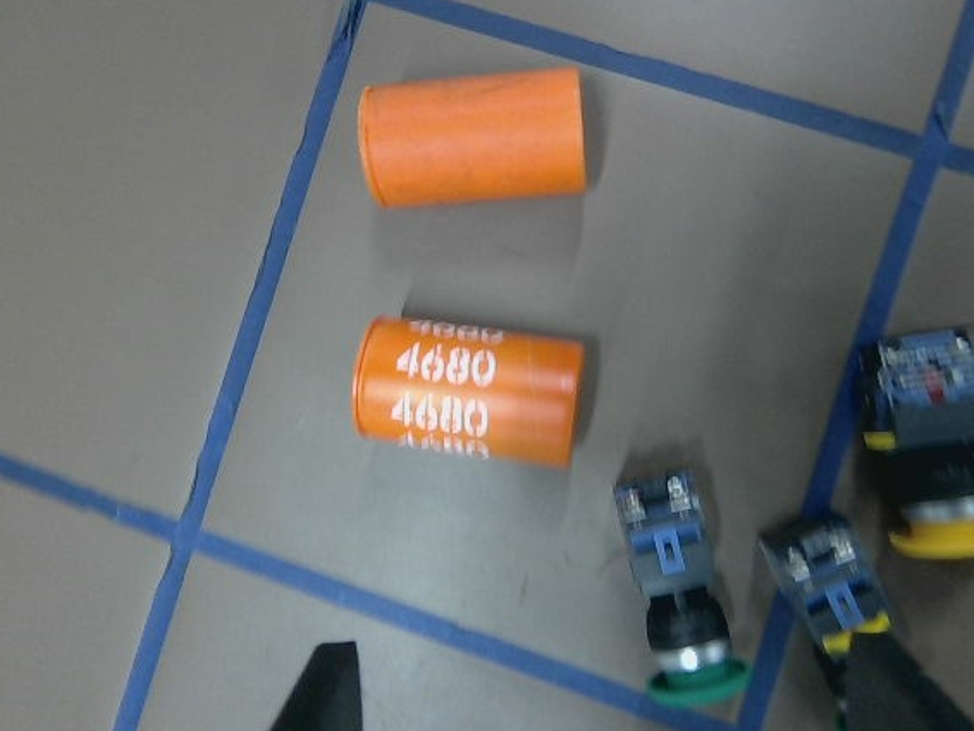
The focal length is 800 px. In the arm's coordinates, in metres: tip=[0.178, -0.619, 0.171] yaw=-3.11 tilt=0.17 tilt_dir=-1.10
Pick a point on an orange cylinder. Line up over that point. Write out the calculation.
Orange cylinder: pixel (493, 135)
Spot straight below the gripper: (599, 527)
Gap right in the picture ≈ -0.035 m
Gap up in the picture ≈ 0.147 m
Picture right, in the arm's axes = (cos(yaw), sin(yaw)) = (cos(-3.11), sin(-3.11)) = (-1.000, -0.032)
Picture up, in the arm's axes = (-sin(yaw), cos(yaw)) = (0.032, -1.000)
Move = gap right × picture right + gap up × picture up = -0.035 × (-1.000, -0.032) + 0.147 × (0.032, -1.000) = (0.040, -0.146) m
Target = tip + move = (0.178, -0.619) + (0.040, -0.146) = (0.218, -0.765) m
Distance to move = √(0.040² + (-0.146)²) = 0.151 m
Lined up to begin with (within 0.02 m)? 0.151 ≥ 0.02, so no
